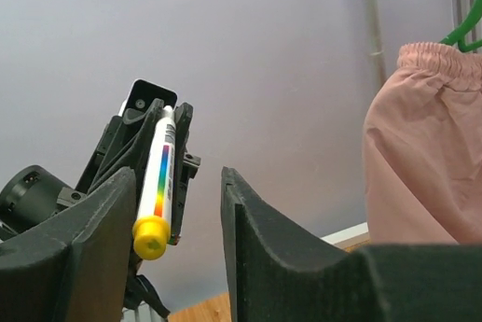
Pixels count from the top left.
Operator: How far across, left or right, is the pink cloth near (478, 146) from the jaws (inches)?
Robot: 12.2 in to the right
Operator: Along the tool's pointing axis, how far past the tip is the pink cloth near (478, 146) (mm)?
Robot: approximately 177 mm
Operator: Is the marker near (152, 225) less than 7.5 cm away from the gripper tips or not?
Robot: yes
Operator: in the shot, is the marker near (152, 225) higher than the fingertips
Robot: no
